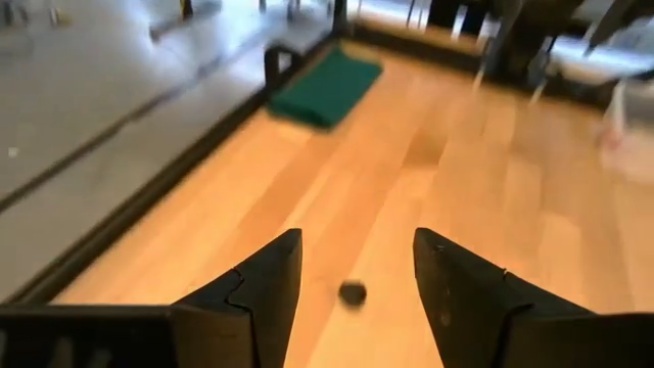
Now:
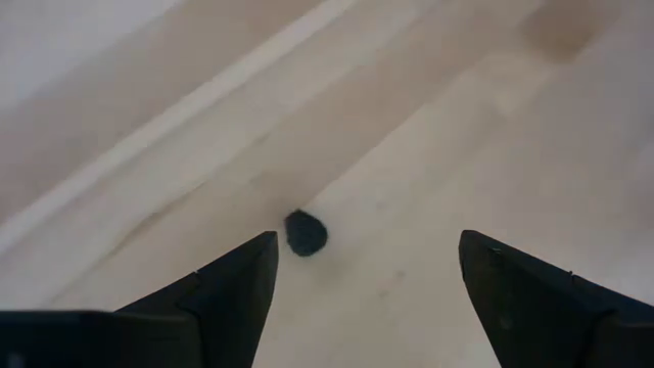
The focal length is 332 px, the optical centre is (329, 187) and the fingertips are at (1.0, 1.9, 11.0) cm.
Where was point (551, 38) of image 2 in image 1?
[423, 155]
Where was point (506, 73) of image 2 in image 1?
[412, 178]
